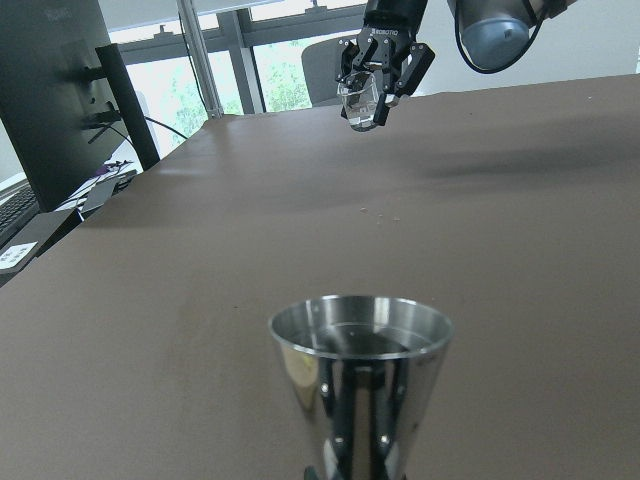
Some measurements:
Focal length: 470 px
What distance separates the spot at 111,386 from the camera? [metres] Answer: I'd estimate 0.412 metres.
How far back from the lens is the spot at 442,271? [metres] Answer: 0.482 metres or so.
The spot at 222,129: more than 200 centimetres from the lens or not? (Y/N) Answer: N
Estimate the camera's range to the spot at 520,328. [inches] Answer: It's 15.6 inches away.
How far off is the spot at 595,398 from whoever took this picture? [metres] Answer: 0.326 metres.
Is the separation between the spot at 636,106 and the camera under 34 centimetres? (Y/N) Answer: N
